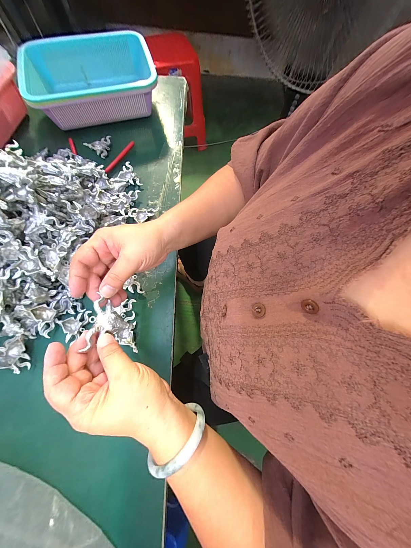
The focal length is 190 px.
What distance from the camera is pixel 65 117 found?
0.401m

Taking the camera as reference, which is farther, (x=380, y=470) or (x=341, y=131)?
(x=341, y=131)

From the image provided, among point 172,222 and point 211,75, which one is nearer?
point 172,222

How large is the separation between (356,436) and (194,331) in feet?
3.041

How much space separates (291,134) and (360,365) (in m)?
0.225

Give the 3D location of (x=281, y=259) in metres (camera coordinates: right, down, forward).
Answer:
(0.067, -0.013, 0.167)

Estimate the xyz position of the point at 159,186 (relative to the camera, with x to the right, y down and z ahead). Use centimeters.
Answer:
(-9.8, -18.7, 40.9)

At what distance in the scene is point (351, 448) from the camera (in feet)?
0.367

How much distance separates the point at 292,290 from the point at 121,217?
31.7cm

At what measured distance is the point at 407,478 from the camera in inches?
3.78

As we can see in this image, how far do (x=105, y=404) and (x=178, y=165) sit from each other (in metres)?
0.444

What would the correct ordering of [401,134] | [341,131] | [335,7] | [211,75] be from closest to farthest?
[401,134] → [341,131] → [335,7] → [211,75]

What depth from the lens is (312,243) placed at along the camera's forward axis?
0.153 metres

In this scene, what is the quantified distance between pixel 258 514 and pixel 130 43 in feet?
2.567

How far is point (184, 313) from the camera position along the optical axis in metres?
1.015

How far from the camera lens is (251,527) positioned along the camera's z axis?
0.167 metres

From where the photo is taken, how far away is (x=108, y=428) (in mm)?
165

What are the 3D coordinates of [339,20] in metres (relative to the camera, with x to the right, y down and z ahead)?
(0.272, -0.517, 0.388)

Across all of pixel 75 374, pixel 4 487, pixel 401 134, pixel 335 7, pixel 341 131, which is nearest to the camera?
pixel 401 134

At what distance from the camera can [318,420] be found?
125mm

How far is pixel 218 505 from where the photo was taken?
0.169 m

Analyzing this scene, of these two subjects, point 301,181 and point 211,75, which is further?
point 211,75

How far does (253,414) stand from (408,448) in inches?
3.70
